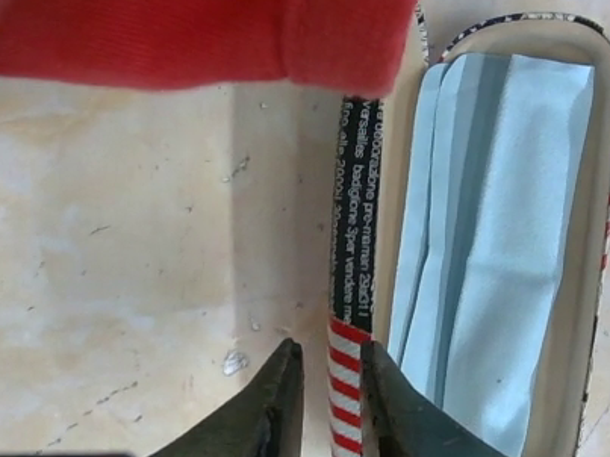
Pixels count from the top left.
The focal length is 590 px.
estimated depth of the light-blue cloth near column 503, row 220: 18.3 centimeters
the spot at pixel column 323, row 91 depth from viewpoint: 19.6 centimeters
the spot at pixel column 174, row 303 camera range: 19.0 centimeters
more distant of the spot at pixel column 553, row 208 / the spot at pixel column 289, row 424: The spot at pixel column 553, row 208
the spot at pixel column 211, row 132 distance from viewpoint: 18.7 centimeters
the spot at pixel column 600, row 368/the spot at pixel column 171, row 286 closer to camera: The spot at pixel column 171, row 286
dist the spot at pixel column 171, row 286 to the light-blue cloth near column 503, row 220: 10.7 centimeters
